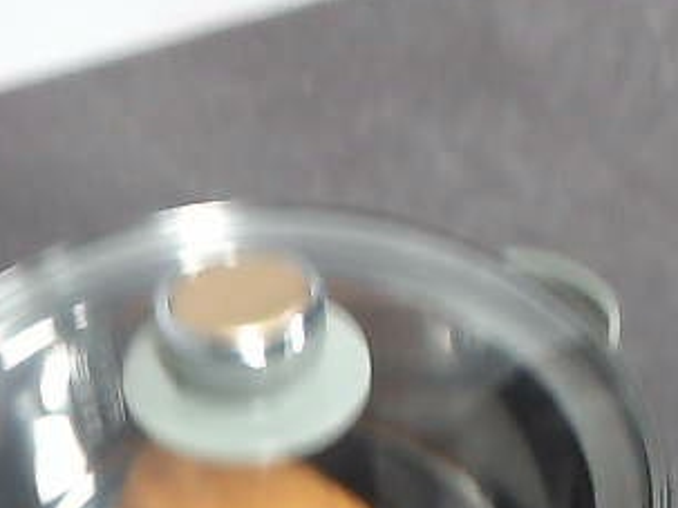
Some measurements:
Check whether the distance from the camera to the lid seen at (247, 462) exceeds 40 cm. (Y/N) N
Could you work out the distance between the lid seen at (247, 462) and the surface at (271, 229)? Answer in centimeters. about 14 cm
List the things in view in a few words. Pot, glass lid with knob, orange item inside
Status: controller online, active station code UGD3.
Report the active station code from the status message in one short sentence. The active station code is UGD3.
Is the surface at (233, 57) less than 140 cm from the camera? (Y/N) Y
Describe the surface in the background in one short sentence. It is a plain, dark greyish-brown surface.
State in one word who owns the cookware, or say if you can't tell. Unknown
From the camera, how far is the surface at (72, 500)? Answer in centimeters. about 36 cm
